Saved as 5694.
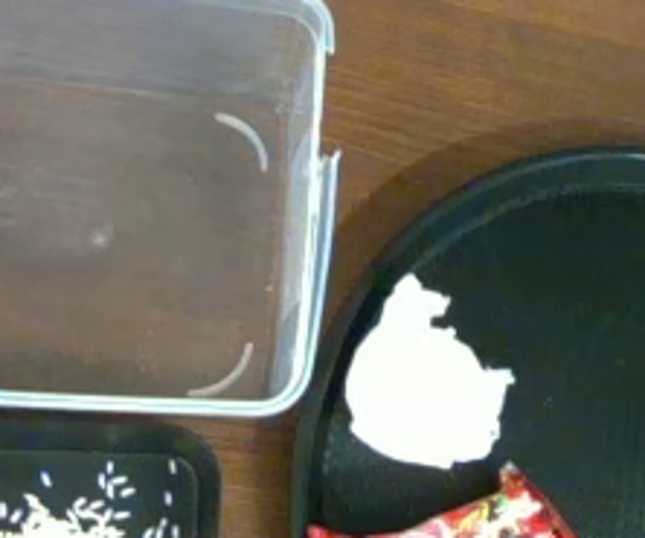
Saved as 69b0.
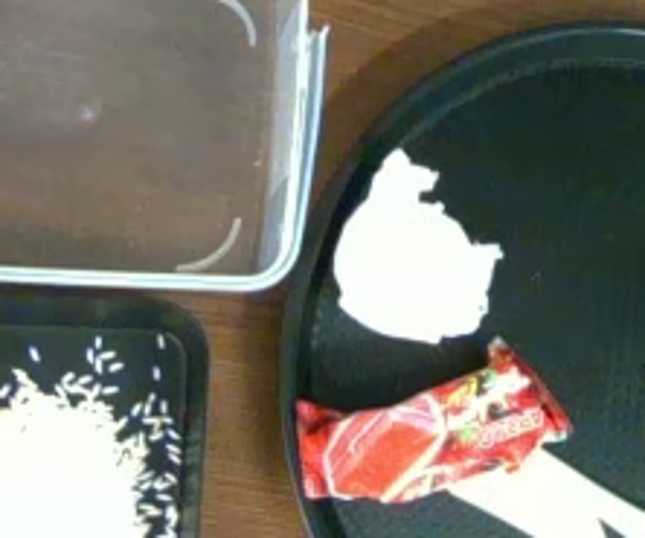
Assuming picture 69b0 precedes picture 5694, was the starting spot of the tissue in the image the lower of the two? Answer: No
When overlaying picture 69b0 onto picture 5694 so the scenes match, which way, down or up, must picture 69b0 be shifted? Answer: Down
